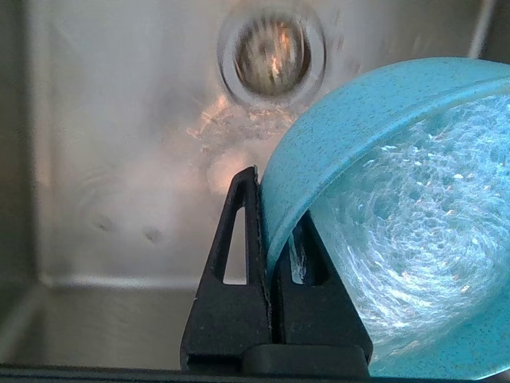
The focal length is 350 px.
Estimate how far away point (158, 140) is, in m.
0.374
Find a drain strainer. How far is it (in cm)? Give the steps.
Position in the image: (271, 43)
Edges: (217, 51), (324, 55)
Size in the image = √((324 - 217)² + (55 - 51)²) = 107 px
True size ≈ 12.1 cm
Depth = focal length · true size / size in the image = 350 · 12.1 / 107 = 39.6 cm
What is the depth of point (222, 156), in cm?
39.5
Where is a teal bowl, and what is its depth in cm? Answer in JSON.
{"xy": [483, 327], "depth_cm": 13.2}
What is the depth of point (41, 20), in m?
0.323
